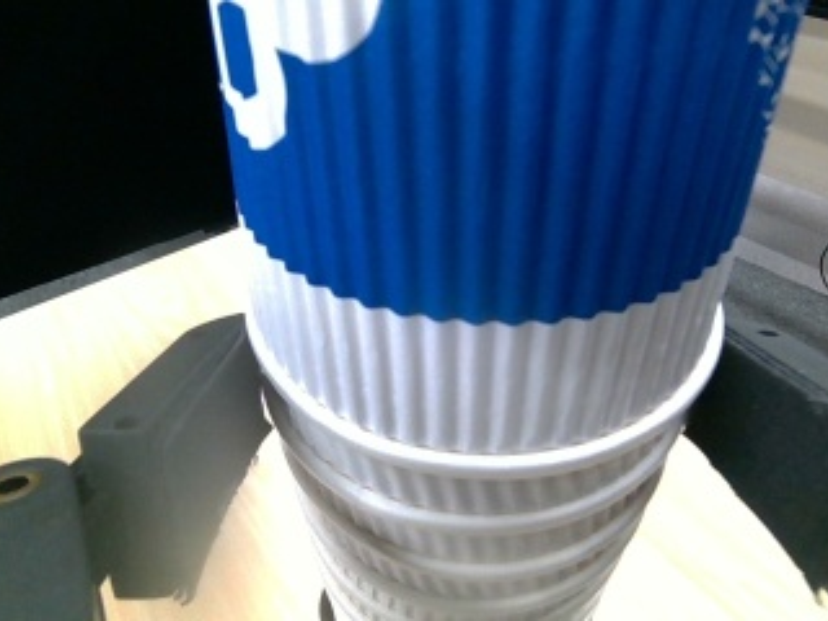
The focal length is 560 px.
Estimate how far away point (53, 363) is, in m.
0.451
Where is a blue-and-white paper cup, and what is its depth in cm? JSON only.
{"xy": [495, 148], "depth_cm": 4.3}
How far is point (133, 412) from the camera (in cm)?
6.6
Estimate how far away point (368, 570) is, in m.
0.080
